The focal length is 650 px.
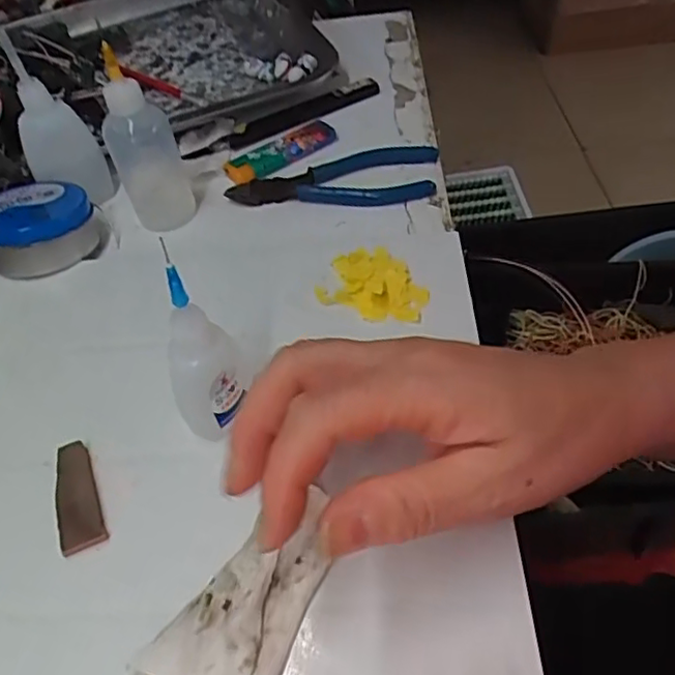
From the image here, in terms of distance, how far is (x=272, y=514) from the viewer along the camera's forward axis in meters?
0.197

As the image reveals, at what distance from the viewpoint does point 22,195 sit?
380 mm

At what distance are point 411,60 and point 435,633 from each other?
15.93 inches

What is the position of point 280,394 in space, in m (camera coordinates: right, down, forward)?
(-0.019, 0.019, 0.218)

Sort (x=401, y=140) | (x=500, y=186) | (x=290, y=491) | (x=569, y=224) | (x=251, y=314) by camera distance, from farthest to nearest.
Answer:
(x=500, y=186) > (x=569, y=224) > (x=401, y=140) > (x=251, y=314) > (x=290, y=491)

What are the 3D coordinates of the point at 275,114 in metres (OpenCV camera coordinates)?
(-0.043, -0.156, 0.450)

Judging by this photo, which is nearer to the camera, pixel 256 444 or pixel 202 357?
pixel 256 444

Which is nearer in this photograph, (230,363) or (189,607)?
(189,607)

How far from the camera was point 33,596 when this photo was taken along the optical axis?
247mm

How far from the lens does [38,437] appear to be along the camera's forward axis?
0.300 m

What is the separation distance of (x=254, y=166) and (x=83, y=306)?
0.140 metres

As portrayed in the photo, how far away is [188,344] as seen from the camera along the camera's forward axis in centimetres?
25.5

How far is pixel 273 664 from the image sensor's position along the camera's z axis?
0.723 feet

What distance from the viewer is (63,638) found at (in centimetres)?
23.7

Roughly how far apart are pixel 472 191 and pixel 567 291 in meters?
0.452

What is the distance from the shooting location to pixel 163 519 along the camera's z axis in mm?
263

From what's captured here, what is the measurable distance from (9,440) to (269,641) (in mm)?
160

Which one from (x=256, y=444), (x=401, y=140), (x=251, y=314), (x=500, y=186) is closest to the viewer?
(x=256, y=444)

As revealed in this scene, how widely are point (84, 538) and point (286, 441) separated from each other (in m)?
0.112

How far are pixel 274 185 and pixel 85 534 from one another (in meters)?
0.234

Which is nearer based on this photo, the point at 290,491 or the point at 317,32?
the point at 290,491

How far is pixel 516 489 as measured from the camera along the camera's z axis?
8.09 inches

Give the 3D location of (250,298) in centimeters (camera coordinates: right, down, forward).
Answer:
(-4.6, -2.1, 34.2)
